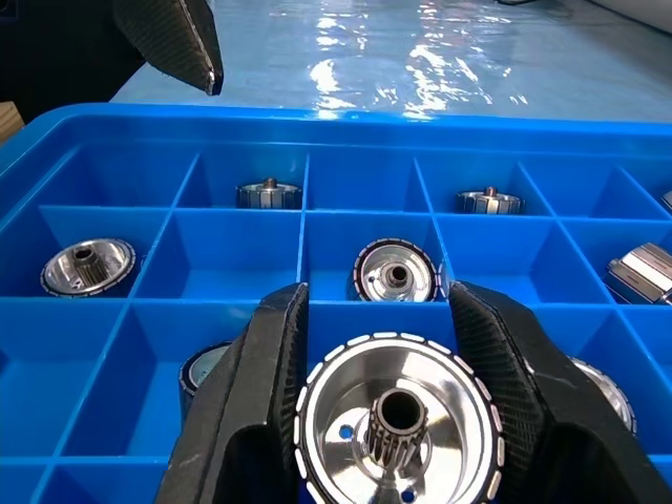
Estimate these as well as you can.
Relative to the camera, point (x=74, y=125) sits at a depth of 19.2 cm.
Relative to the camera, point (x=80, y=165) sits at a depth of 19.6 cm.
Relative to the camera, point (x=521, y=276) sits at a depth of 18.9 cm.
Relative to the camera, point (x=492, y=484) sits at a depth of 6.2 cm.
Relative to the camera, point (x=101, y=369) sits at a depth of 11.8 cm.
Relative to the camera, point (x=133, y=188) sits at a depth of 21.1 cm.
